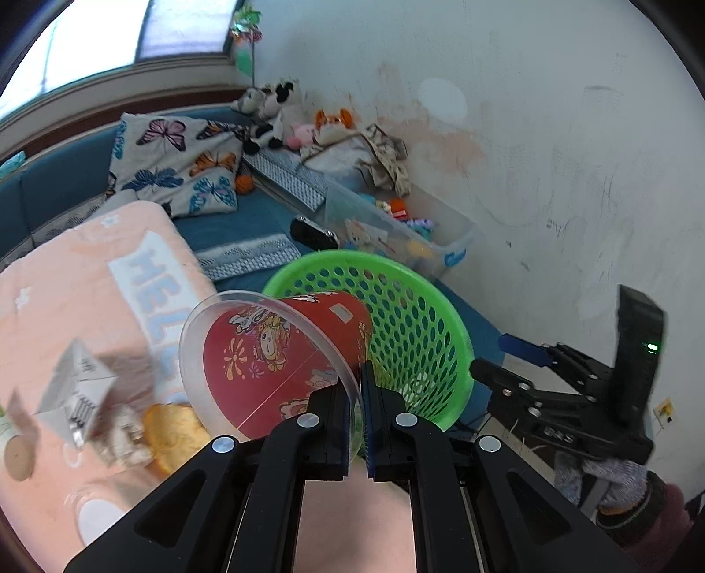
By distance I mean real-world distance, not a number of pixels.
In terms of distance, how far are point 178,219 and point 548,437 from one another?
1107mm

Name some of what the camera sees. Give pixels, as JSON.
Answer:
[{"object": "paper cup", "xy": [16, 450]}, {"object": "pink cloth-covered table", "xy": [88, 282]}, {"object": "red noodle cup", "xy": [282, 353]}, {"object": "green mesh basket", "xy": [414, 335]}, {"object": "white carton", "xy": [77, 392]}]

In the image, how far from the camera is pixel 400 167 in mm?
846

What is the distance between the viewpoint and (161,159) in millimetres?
733

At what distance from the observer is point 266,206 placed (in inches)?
40.13

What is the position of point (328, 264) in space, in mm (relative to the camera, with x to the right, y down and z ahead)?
(-32, -49, 373)

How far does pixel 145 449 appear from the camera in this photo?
0.129 meters

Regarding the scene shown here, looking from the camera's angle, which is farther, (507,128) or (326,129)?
(326,129)

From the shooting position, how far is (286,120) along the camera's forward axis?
956 millimetres

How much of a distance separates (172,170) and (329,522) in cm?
113.0

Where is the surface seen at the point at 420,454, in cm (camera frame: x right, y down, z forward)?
(1.9, 4.2, 6.3)

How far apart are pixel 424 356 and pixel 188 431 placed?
335mm

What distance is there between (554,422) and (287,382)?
6.41 inches

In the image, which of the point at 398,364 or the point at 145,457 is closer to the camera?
the point at 145,457

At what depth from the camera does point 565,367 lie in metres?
0.182

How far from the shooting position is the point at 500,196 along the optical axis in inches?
27.63

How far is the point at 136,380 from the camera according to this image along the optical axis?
0.189 m

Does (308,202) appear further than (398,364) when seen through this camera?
Yes
